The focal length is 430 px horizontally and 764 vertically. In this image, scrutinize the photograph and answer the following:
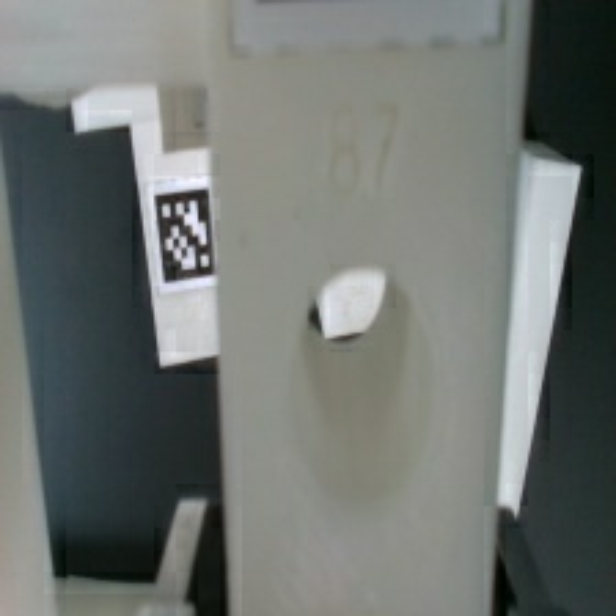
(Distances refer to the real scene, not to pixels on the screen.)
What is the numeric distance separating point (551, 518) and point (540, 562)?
0.02 metres

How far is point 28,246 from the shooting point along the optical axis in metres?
0.20

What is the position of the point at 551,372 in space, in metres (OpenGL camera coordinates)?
(0.126, -0.021, -0.229)

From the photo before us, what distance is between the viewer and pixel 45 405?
0.699ft

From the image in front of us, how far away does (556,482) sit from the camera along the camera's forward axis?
0.24 meters

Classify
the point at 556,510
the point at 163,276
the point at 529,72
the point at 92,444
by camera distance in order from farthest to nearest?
the point at 556,510, the point at 92,444, the point at 529,72, the point at 163,276

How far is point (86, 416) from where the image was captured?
0.709 ft

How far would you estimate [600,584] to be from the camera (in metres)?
0.26

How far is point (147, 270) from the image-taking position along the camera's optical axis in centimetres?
20.4

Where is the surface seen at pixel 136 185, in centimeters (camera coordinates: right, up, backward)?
(-7.9, 3.0, -19.5)

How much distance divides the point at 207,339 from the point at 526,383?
0.14m

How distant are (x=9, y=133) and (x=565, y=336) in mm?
268

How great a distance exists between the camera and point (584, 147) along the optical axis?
206mm

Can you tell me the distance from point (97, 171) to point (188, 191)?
0.178 ft

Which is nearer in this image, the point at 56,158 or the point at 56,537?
the point at 56,158

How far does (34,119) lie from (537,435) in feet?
0.85

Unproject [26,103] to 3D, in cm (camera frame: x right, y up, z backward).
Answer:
(-12.2, 4.8, -18.5)

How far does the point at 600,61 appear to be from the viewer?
0.20 metres

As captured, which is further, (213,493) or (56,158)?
(213,493)

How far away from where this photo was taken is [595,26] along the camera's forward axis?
0.639 feet

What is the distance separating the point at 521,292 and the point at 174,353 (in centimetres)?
14.6

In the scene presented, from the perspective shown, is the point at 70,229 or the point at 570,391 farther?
the point at 570,391

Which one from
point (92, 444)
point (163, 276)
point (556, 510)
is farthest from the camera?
point (556, 510)
